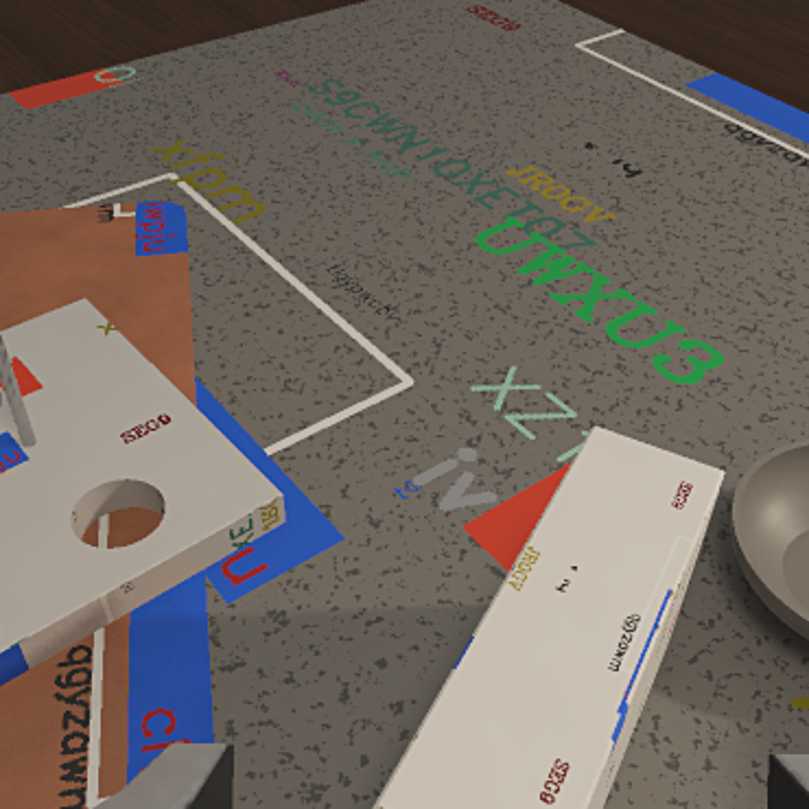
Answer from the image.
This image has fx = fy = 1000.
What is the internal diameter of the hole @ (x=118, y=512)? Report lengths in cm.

2.9

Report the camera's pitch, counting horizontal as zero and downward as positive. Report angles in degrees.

42

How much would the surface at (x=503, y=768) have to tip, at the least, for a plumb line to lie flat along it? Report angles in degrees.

90

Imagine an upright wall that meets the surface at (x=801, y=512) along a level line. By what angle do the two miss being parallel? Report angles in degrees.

61

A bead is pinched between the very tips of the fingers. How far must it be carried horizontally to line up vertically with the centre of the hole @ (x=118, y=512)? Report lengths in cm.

16.7

